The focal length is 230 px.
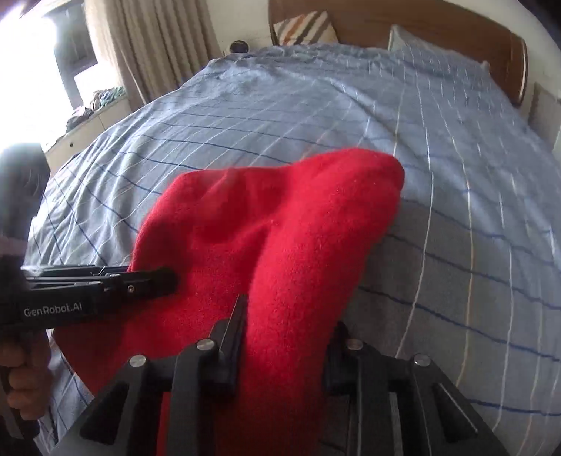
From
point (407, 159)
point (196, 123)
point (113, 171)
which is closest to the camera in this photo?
point (407, 159)

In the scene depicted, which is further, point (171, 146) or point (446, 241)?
point (171, 146)

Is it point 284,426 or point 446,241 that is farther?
point 446,241

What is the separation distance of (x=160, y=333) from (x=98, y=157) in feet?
1.614

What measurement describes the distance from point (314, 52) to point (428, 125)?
0.823 metres

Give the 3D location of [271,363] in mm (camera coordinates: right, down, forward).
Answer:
(-3, 48, 71)

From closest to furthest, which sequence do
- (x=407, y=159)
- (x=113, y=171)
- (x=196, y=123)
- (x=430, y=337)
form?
(x=430, y=337) → (x=407, y=159) → (x=113, y=171) → (x=196, y=123)

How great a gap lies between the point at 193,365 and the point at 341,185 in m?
0.111

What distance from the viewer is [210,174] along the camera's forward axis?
18.8cm

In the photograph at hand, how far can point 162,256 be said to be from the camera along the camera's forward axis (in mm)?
140

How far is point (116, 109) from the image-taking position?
48.88 inches

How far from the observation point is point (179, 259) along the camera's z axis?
0.140 m

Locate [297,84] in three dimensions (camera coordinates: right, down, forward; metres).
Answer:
(0.043, -0.376, 0.510)

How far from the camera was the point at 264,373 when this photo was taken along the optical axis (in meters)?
0.070

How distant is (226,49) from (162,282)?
2008 millimetres

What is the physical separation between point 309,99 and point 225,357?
463 mm

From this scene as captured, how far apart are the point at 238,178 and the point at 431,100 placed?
0.585 m

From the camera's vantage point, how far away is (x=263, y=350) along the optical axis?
0.248 ft

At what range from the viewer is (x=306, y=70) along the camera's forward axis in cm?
64.1

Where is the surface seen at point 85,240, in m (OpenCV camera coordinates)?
(-0.241, 0.011, 0.205)

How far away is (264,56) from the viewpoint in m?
0.814

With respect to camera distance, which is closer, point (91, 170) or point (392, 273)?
point (392, 273)

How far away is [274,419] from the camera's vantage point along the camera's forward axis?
60 millimetres
